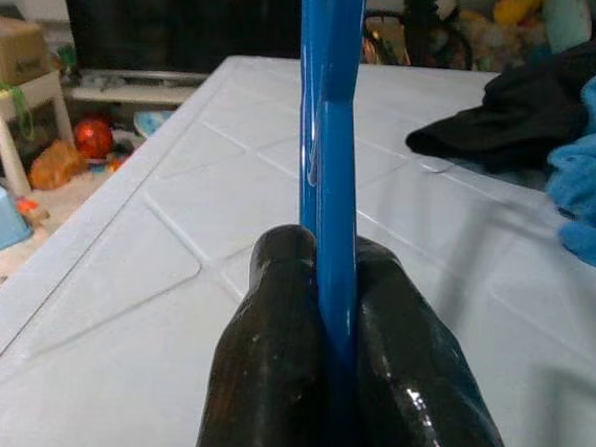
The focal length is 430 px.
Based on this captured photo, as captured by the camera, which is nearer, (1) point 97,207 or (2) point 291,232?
(2) point 291,232

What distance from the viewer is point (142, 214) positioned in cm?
27.0

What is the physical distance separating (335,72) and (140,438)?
136mm

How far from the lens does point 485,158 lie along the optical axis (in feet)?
1.186

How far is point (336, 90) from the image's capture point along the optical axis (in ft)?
0.250

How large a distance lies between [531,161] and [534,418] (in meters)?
0.255

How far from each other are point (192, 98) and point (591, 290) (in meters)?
0.444

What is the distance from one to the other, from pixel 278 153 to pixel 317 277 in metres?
0.315

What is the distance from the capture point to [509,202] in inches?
12.55

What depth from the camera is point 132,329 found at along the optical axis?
0.186m

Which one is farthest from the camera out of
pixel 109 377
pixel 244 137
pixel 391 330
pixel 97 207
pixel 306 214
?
pixel 244 137

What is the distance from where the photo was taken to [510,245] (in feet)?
0.877

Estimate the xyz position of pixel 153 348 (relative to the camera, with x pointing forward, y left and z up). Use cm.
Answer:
(17.8, 6.1, -5.3)

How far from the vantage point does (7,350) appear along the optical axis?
17.1cm

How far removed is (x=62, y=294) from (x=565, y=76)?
42.5 centimetres

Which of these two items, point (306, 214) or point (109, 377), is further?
point (109, 377)

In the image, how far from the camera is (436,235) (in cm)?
27.3

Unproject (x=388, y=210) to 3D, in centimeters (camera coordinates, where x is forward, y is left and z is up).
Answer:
(29.7, -6.3, 0.9)

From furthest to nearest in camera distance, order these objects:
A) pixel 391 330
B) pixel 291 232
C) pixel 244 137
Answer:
1. pixel 244 137
2. pixel 291 232
3. pixel 391 330

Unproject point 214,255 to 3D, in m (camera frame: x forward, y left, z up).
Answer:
(0.236, 0.047, -0.018)

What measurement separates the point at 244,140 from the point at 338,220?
0.344 metres

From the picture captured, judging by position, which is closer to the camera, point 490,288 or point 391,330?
point 391,330

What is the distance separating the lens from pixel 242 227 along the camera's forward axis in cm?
26.5
